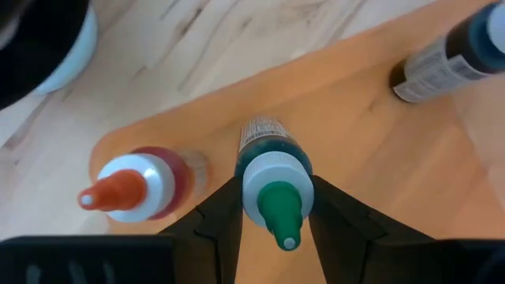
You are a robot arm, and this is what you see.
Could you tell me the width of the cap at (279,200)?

13mm

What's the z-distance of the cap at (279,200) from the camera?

86mm

